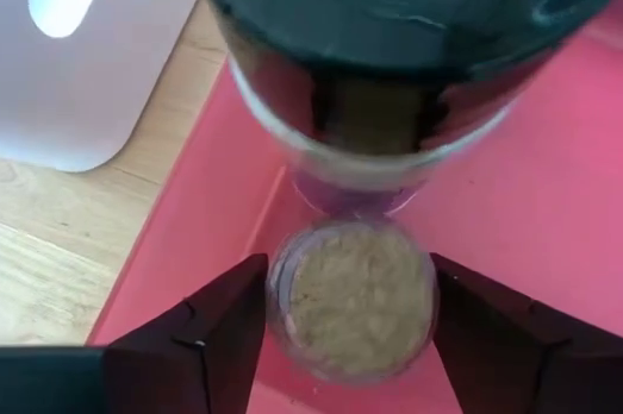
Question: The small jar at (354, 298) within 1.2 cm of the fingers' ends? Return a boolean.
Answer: false

